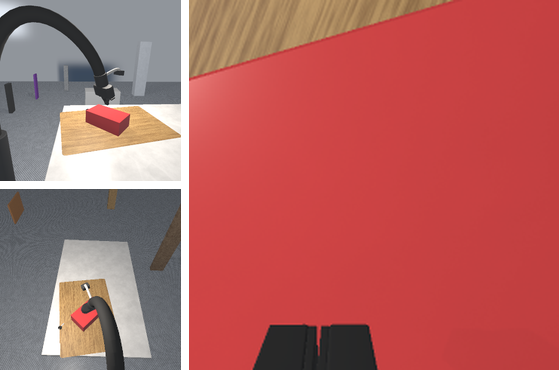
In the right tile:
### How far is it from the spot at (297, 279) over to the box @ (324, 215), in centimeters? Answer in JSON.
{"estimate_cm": 2.0}

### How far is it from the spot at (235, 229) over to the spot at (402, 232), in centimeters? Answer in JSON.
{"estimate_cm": 4.8}

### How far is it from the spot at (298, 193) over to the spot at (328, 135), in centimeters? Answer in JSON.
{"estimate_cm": 1.8}

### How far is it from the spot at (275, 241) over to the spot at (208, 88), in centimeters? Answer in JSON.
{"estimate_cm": 4.7}

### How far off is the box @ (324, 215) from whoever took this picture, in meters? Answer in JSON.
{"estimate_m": 0.190}

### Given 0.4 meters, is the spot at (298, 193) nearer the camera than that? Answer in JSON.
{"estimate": true}

